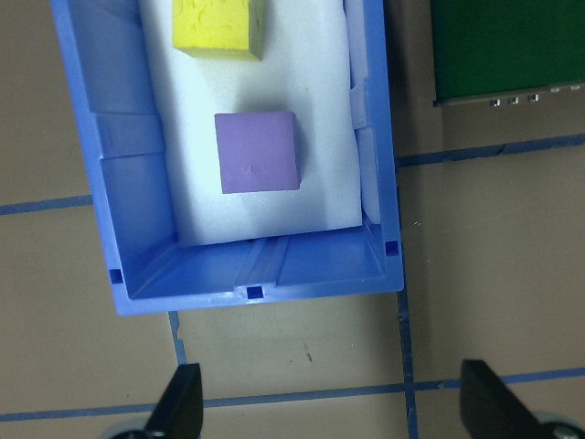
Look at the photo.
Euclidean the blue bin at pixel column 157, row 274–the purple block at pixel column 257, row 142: 5 in
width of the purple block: 2 in
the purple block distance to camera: 13 in
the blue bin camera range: 13 in
